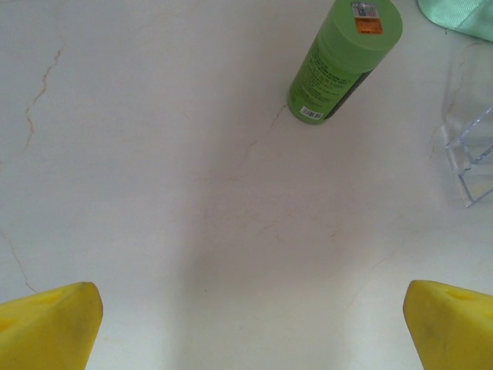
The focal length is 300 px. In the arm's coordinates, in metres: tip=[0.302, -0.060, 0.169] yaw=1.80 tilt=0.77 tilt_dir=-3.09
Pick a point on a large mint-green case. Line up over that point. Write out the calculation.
Large mint-green case: pixel (462, 14)
Going straight down, the gripper lands at: (219, 287)
Gap right in the picture ~ 0.257 m
Gap up in the picture ~ 0.277 m
Picture right, in the arm's axes = (cos(yaw), sin(yaw)) = (cos(1.80), sin(1.80)) = (-0.227, 0.974)
Picture up, in the arm's axes = (-sin(yaw), cos(yaw)) = (-0.974, -0.227)
Move = gap right * picture right + gap up * picture up = 0.257 * (-0.227, 0.974) + 0.277 * (-0.974, -0.227) = (-0.328, 0.187) m
New position = tip + move = (0.302, -0.060) + (-0.328, 0.187) = (-0.026, 0.127) m
Distance to move = sqrt((-0.328)**2 + 0.187**2) = 0.378 m
Lined up before moving (within 0.02 m)? 0.378 >= 0.02, so no
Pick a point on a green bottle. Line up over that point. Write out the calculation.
Green bottle: pixel (345, 60)
Going straight down, the gripper lands at: (219, 287)
Gap right in the picture ~ 0.076 m
Gap up in the picture ~ 0.144 m
Picture right, in the arm's axes = (cos(yaw), sin(yaw)) = (cos(1.80), sin(1.80)) = (-0.227, 0.974)
Picture up, in the arm's axes = (-sin(yaw), cos(yaw)) = (-0.974, -0.227)
Move = gap right * picture right + gap up * picture up = 0.076 * (-0.227, 0.974) + 0.144 * (-0.974, -0.227) = (-0.158, 0.041) m
New position = tip + move = (0.302, -0.060) + (-0.158, 0.041) = (0.144, -0.019) m
Distance to move = sqrt((-0.158)**2 + 0.041**2) = 0.163 m
Lined up before moving (within 0.02 m)? 0.163 >= 0.02, so no
